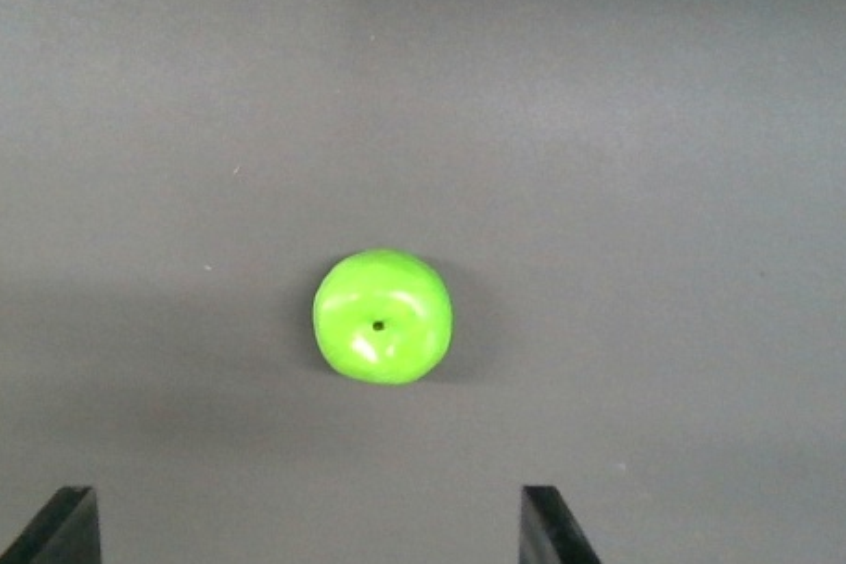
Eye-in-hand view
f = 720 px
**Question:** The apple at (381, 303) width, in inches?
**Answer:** ~2.9in.

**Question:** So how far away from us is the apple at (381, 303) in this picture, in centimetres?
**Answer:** ~37.7cm.

